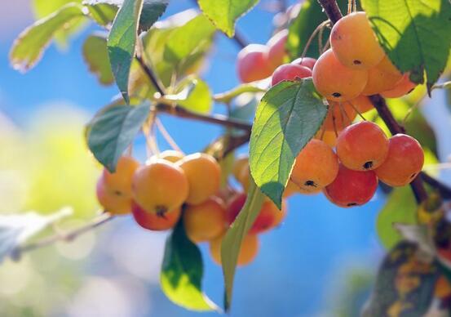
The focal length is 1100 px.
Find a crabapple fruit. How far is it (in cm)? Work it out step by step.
Pixel: (362, 146)
Edge pixels: (337, 152), (387, 140)
Size in the image = √((387 − 337)² + (152 − 140)²) = 51 px
Actual size ≈ 2.3 cm
Distance from the camera = focal length × actual size / size in the image = 1100 × 2.3 / 51 = 49.6 cm
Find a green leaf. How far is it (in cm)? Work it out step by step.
Pixel: (237, 238)
Edge pixels: (224, 308), (254, 182)
Size in the image = √((254 − 224)² + (308 − 182)²) = 130 px
Actual size ≈ 6.5 cm
Distance from the camera = focal length × actual size / size in the image = 1100 × 6.5 / 130 = 55.0 cm
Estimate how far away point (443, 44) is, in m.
0.47
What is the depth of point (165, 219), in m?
0.63
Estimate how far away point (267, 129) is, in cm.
47.3
